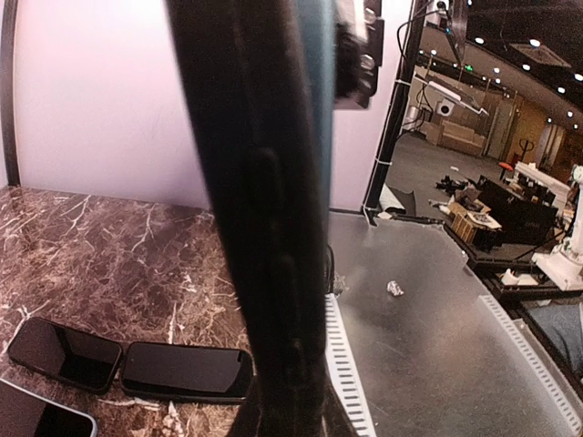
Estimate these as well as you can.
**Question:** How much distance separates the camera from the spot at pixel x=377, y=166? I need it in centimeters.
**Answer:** 74.2

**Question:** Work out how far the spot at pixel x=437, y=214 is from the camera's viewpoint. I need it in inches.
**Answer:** 120.9

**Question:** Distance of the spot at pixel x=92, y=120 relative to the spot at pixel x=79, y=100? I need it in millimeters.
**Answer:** 64

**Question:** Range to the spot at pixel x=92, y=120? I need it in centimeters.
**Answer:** 64.8

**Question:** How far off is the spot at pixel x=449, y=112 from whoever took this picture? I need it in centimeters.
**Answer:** 75.8

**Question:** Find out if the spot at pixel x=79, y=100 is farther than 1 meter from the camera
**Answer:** no

